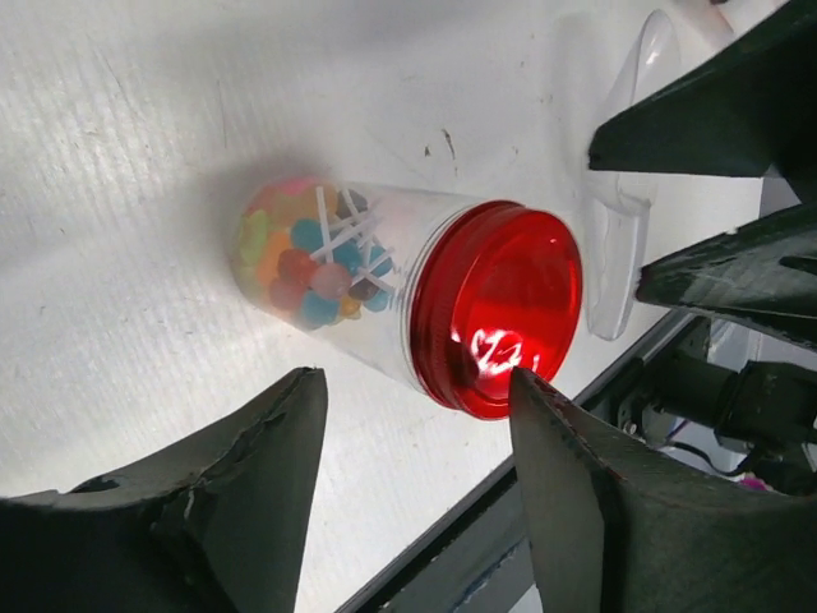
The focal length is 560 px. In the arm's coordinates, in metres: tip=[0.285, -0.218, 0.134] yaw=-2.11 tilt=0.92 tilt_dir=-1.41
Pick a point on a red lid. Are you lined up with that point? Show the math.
Red lid: pixel (498, 296)
Going straight down, the gripper lands at: (218, 290)
Gap right in the picture ≈ 0.020 m
Gap up in the picture ≈ 0.021 m
Picture right, in the arm's axes = (cos(yaw), sin(yaw)) = (cos(-2.11), sin(-2.11)) = (-0.513, -0.858)
Picture up, in the arm's axes = (-sin(yaw), cos(yaw)) = (0.858, -0.513)
Move = gap right × picture right + gap up × picture up = 0.020 × (-0.513, -0.858) + 0.021 × (0.858, -0.513) = (0.008, -0.028) m
Target = tip + move = (0.285, -0.218) + (0.008, -0.028) = (0.293, -0.246) m
Length of the move = √(0.008² + (-0.028)²) = 0.029 m
Lined up (within 0.02 m)? 0.029 ≥ 0.02, so no
